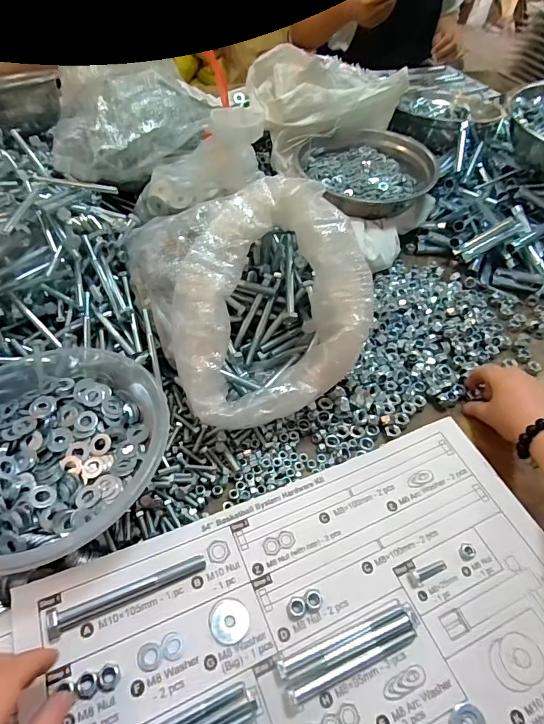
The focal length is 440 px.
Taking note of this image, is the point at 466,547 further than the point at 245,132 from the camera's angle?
No

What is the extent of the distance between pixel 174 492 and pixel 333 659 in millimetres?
179

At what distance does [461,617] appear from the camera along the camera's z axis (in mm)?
324

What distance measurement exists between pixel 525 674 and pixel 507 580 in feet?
0.20

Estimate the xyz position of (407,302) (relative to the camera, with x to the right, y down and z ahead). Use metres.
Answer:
(0.175, -0.077, 0.567)

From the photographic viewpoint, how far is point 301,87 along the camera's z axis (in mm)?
679

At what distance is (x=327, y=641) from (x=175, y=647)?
0.11 m

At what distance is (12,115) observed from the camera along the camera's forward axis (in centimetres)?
56.3

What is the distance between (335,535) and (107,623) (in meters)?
0.18

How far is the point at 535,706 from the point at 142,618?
27.4cm

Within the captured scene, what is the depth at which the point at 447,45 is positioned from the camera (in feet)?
3.77

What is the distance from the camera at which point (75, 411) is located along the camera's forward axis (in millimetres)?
397

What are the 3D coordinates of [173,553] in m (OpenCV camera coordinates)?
(-0.077, 0.150, 0.343)

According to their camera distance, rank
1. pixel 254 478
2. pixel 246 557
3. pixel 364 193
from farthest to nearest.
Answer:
pixel 364 193, pixel 254 478, pixel 246 557

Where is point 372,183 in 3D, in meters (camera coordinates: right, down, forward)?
(0.158, -0.281, 0.688)

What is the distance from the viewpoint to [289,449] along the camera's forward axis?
43.3 cm

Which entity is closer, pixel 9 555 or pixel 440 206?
pixel 9 555

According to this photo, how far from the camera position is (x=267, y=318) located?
1.617 ft

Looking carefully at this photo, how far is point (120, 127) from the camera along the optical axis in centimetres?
54.8

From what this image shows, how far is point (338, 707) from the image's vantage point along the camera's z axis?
0.948ft

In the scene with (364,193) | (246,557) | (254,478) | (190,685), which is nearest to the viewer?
(190,685)

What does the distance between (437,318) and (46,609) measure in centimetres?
50.8

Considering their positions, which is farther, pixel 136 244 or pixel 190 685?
pixel 136 244
